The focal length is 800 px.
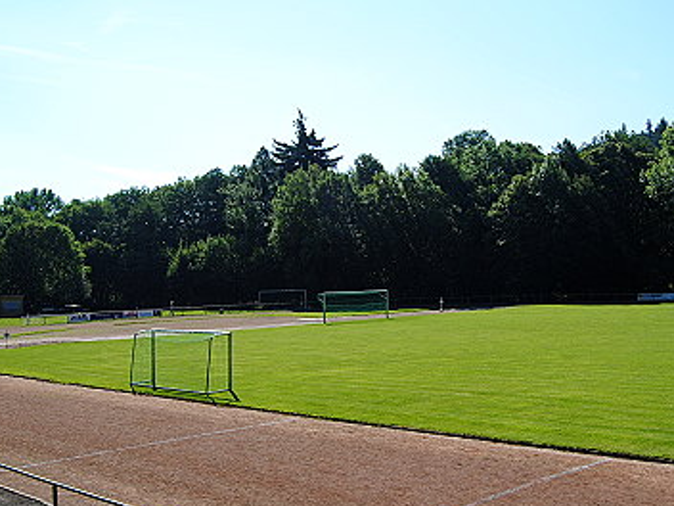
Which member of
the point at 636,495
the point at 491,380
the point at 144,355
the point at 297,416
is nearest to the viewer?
the point at 636,495

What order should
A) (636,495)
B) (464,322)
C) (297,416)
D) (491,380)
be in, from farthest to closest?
1. (464,322)
2. (491,380)
3. (297,416)
4. (636,495)

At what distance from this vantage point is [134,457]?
1750cm

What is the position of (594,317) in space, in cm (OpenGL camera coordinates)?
(1824, -455, -5625)

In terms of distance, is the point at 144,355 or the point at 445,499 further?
the point at 144,355

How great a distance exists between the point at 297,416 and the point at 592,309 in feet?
167

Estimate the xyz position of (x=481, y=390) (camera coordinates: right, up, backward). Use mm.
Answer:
(4415, -4184, -24248)

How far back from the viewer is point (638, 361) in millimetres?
29303

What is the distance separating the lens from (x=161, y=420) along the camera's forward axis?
72.3ft

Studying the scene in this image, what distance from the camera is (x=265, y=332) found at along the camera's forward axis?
53941 millimetres

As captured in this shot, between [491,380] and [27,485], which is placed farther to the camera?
[491,380]

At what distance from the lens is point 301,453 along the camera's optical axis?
56.5ft

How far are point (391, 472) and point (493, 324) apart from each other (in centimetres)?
3789

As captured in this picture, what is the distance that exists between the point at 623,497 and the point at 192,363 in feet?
61.6

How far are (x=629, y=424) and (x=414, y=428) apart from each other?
500 centimetres

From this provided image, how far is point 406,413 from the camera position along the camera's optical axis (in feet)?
69.5

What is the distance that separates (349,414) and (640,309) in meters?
50.1

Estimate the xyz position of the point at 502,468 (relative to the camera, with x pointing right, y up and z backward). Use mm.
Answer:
(3198, -4161, -15256)

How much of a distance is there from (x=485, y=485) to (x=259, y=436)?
693 centimetres

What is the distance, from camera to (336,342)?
143ft

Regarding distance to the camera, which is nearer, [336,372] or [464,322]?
[336,372]

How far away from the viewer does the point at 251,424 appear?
20936 mm

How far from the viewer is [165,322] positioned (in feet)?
240
